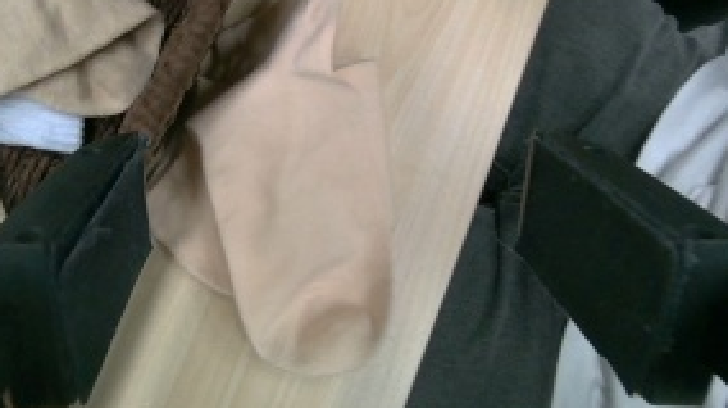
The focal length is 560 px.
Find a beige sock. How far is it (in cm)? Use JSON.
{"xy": [273, 191], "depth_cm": 24.7}
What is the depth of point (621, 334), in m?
0.075
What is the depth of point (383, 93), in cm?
28.1
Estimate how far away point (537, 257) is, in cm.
9.4
